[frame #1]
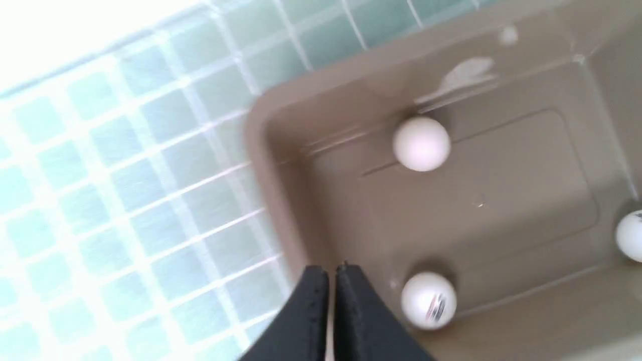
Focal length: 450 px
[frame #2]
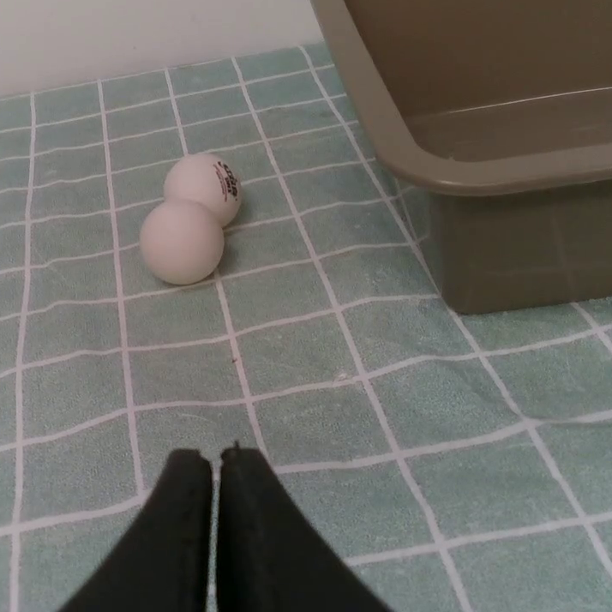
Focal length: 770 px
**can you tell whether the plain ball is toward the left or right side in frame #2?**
left

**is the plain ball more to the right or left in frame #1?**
right

